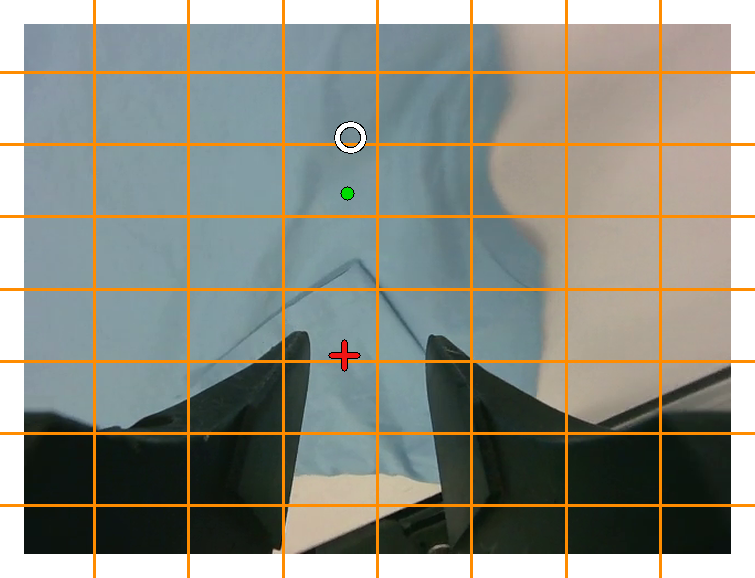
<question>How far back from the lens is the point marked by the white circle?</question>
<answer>About 0.253 metres.</answer>
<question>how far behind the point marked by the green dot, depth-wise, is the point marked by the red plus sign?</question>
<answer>The point marked by the red plus sign is farther by 0.043 metres.</answer>
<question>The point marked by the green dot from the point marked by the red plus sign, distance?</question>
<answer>~0.114 metres</answer>
